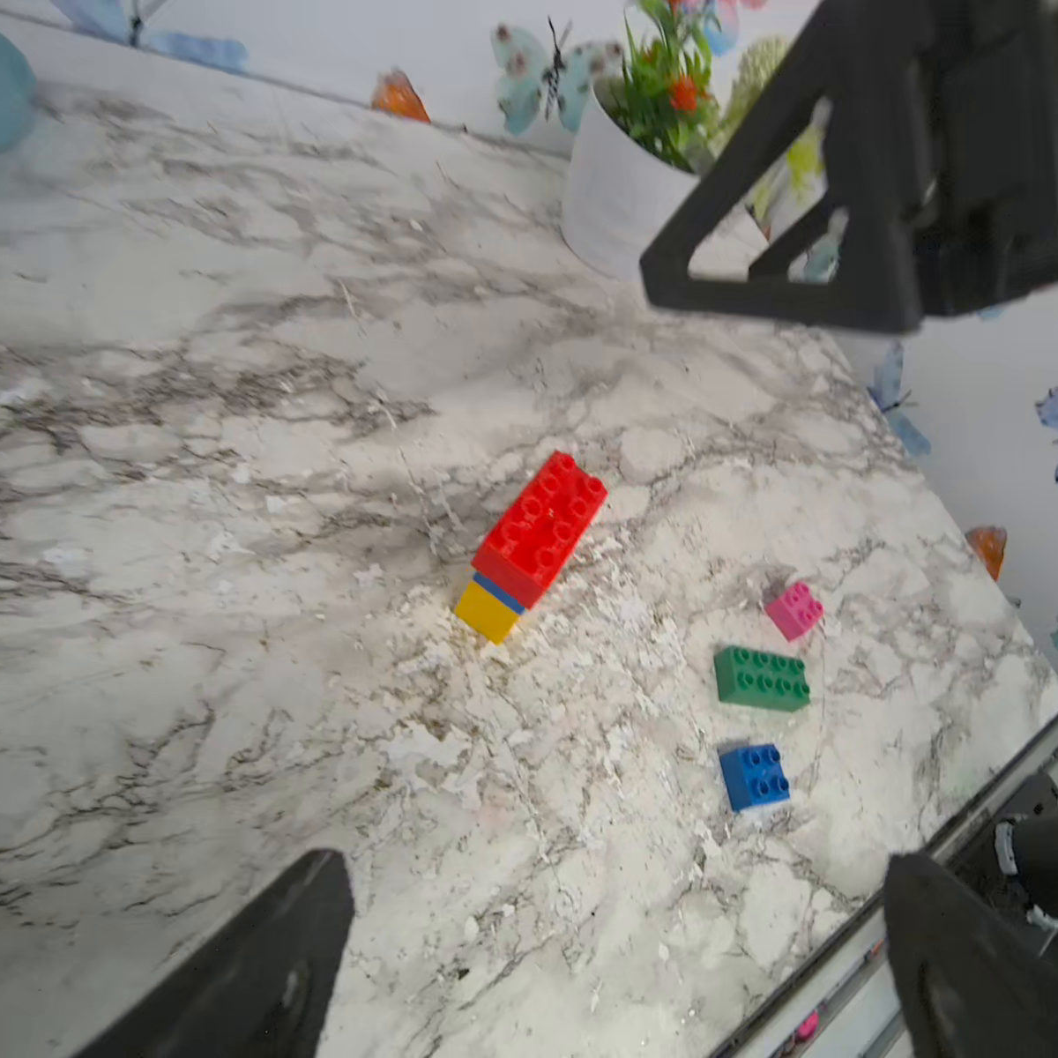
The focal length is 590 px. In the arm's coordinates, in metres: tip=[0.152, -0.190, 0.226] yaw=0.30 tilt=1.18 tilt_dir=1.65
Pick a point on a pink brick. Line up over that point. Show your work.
Pink brick: pixel (793, 611)
Where the gripper would land: (359, 969)
Error right in the picture ≈ 0.257 m
Error up in the picture ≈ 0.217 m
Picture right, in the arm's axes = (cos(yaw), sin(yaw)) = (cos(0.30), sin(0.30)) = (0.955, 0.296)
Picture up, in the arm's axes = (-sin(yaw), cos(yaw)) = (-0.296, 0.955)
Move = error right · picture right + error up · picture up = 0.257 · (0.955, 0.296) + 0.217 · (-0.296, 0.955) = (0.181, 0.283) m
Goal = tip + move = (0.152, -0.190) + (0.181, 0.283) = (0.333, 0.093) m
Distance to move = √(0.181² + 0.283²) = 0.336 m
Lined up already (within 0.02 m)? 0.336 ≥ 0.02, so no
